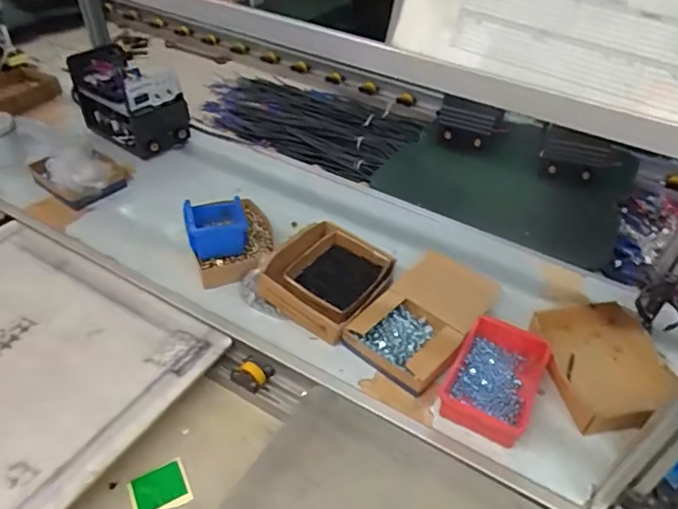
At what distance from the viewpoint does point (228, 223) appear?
1.056 meters

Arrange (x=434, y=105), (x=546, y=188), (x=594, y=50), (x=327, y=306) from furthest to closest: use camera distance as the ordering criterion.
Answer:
1. (x=434, y=105)
2. (x=546, y=188)
3. (x=327, y=306)
4. (x=594, y=50)

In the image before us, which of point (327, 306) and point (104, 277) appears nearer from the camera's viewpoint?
point (327, 306)

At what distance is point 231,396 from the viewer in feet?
2.912

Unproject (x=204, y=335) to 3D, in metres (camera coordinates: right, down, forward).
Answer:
(-0.235, 0.144, 0.917)

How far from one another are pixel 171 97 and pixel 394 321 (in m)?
0.891

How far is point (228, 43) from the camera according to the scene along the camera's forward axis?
219.5 cm

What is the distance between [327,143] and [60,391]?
991 millimetres

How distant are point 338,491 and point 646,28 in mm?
655

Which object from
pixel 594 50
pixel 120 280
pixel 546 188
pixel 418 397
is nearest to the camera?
pixel 594 50

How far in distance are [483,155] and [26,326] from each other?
109.7 cm

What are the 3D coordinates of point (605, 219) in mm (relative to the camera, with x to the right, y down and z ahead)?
(642, -84, 1186)

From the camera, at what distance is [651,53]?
1.174 feet

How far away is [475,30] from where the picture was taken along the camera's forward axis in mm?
421

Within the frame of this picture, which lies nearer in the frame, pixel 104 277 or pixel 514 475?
pixel 514 475

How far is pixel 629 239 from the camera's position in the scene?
3.865ft

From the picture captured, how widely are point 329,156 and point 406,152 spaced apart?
0.765 feet

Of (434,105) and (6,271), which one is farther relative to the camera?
(434,105)

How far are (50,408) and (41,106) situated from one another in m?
1.092

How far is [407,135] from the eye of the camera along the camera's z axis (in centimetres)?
158.7

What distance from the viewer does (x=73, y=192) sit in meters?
1.204

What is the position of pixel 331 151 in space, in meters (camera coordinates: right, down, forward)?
(-0.020, -0.306, 1.522)

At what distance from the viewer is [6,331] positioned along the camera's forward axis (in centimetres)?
94.4
